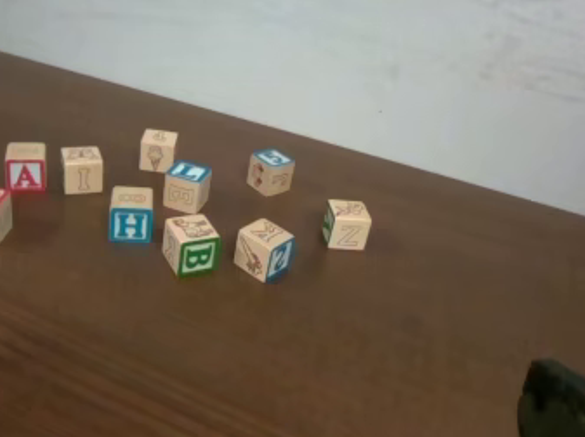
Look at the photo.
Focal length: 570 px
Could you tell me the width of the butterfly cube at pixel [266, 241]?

about 4.6 cm

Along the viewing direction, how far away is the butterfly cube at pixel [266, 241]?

about 39.4 cm

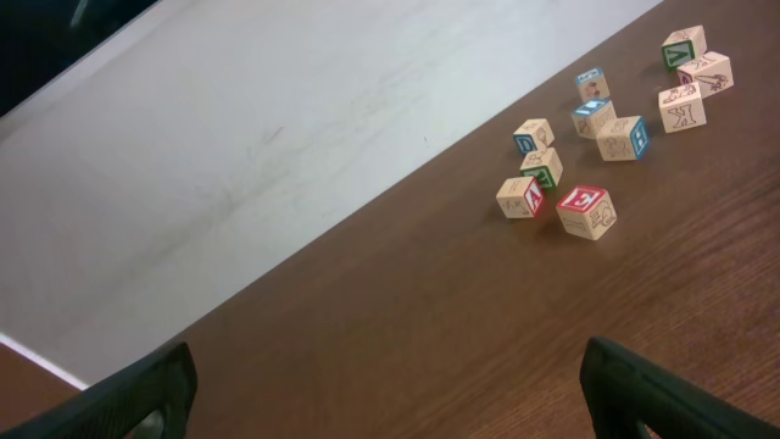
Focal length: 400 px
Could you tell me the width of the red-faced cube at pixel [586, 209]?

about 4.5 cm

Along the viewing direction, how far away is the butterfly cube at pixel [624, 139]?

about 35.9 cm

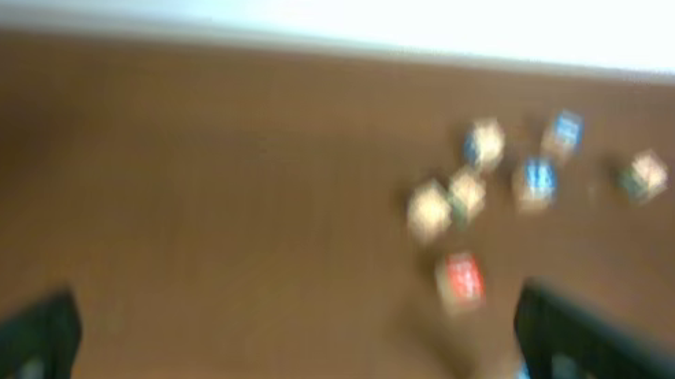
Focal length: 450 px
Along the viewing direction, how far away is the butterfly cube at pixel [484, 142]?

about 50.4 cm

